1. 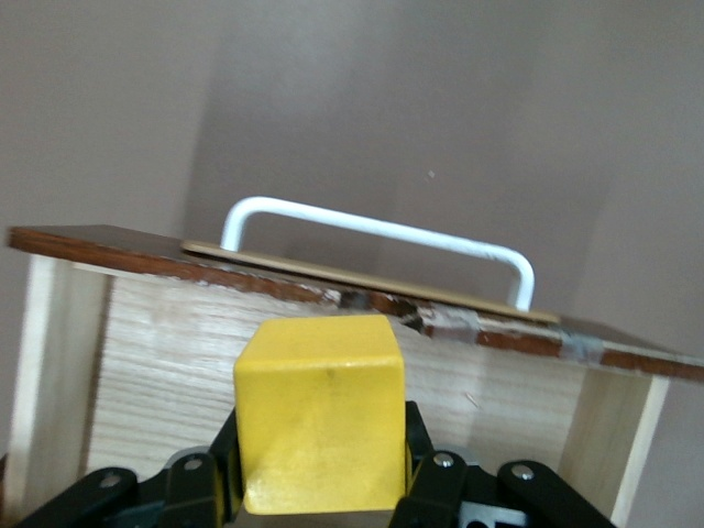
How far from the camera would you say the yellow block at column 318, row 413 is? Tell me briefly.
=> I'd say 13.1 cm.
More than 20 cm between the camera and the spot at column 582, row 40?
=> yes
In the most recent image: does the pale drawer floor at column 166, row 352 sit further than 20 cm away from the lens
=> yes
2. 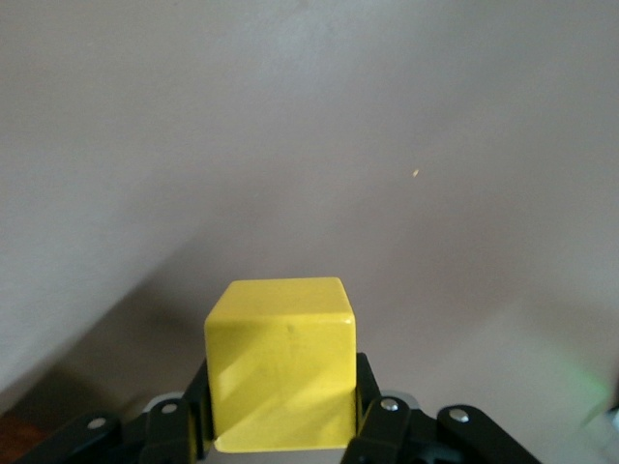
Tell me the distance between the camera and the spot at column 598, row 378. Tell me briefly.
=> Estimated at 54.3 cm.
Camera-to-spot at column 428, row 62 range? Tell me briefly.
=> About 37.0 cm.
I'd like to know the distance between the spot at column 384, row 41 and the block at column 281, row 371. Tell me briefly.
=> That's roughly 33.4 cm.
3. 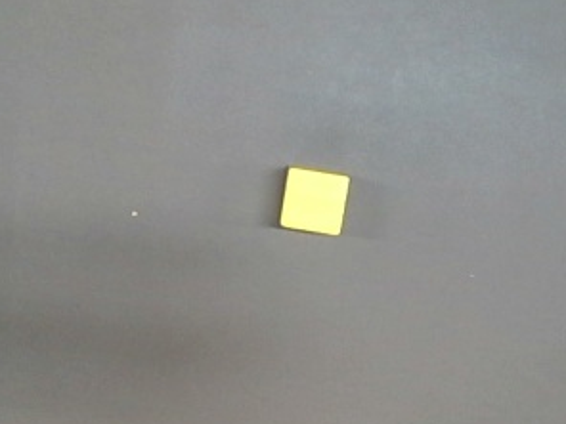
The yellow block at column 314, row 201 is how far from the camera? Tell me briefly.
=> It's 61.2 cm away.
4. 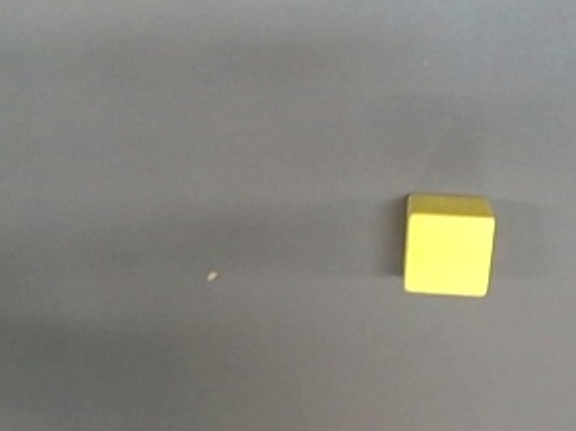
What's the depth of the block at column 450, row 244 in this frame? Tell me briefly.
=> I'd estimate 46.4 cm.
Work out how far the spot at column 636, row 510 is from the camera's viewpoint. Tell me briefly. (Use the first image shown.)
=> Approximately 43.0 cm.
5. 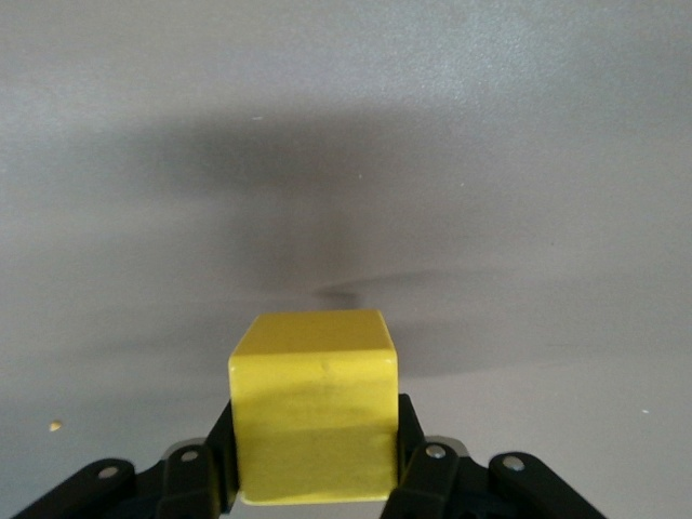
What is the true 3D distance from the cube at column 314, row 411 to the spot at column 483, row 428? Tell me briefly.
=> Roughly 12.3 cm.
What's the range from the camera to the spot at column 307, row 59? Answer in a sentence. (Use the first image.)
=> The camera is 33.8 cm from the spot at column 307, row 59.
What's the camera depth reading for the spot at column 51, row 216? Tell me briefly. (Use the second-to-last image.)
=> Close to 53.9 cm.
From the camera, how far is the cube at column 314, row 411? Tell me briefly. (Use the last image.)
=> Around 12.9 cm.
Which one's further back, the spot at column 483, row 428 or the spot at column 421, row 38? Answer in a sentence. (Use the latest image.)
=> The spot at column 483, row 428 is the more distant one.
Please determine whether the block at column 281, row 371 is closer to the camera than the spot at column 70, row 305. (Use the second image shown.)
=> yes
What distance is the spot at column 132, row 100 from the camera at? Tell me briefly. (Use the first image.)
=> I'd estimate 33.5 cm.
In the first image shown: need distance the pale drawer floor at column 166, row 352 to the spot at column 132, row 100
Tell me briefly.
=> Roughly 21.1 cm.
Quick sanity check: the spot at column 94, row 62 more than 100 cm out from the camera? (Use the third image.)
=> no
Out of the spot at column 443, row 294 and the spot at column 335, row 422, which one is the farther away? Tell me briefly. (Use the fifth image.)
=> The spot at column 443, row 294 lies farther out.
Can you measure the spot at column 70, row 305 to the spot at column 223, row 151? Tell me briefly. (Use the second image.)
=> The distance is about 22.2 cm.
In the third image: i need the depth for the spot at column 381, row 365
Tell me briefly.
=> I'd say 67.0 cm.
